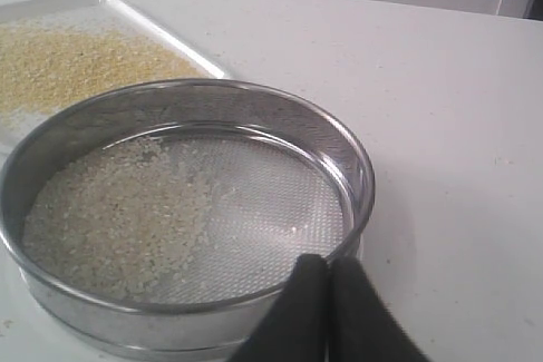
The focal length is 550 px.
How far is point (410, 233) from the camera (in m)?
0.37
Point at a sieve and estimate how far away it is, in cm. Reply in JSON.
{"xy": [289, 169], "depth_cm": 40.9}
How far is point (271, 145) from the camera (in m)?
0.43
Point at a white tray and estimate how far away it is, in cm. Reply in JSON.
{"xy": [103, 5], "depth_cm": 59.4}
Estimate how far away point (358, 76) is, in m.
0.54
